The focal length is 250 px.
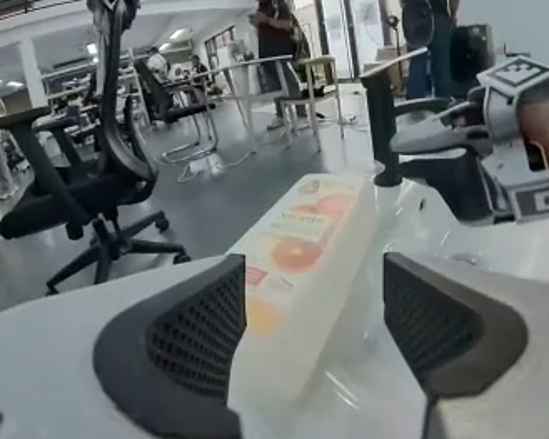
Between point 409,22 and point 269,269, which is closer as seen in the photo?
point 269,269

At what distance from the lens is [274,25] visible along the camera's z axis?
2.022 metres

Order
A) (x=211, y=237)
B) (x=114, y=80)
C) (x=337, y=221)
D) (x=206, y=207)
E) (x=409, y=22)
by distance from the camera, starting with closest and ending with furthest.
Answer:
(x=337, y=221) → (x=114, y=80) → (x=211, y=237) → (x=206, y=207) → (x=409, y=22)

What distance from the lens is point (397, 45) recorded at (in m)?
2.703

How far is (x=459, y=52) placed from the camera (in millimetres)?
1931

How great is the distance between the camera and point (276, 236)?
0.763 feet

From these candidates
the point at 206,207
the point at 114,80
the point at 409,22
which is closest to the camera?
the point at 114,80

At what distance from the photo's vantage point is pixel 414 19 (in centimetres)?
178.7

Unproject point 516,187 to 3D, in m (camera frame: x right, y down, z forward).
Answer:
(0.176, -0.009, 0.137)

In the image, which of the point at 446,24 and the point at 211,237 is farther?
the point at 446,24

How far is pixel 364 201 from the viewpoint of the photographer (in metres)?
0.271

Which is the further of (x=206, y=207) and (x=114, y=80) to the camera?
(x=206, y=207)

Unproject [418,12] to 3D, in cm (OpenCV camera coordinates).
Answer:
(147.3, -206.6, 171.4)

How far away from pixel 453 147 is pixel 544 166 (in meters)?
0.089

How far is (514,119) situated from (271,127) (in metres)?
2.735

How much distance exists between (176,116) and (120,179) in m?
1.522

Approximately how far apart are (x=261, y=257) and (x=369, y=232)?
140mm

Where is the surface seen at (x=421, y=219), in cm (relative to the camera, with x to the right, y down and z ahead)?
(21.4, 1.1, 34.2)

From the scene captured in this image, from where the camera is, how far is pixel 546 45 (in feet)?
4.555

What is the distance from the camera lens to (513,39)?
1647 mm

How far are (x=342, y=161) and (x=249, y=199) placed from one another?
675mm

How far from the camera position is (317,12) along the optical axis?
3999 millimetres

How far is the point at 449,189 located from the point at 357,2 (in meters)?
5.063
